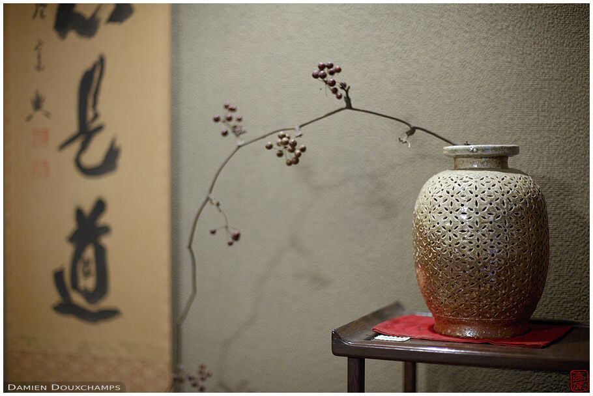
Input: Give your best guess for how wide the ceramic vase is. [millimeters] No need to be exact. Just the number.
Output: 180
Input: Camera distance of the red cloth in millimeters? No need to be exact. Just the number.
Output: 1147
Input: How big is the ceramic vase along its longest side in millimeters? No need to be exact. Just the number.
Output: 259
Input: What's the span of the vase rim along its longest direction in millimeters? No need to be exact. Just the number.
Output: 105
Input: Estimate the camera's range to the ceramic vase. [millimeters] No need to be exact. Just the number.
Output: 1069
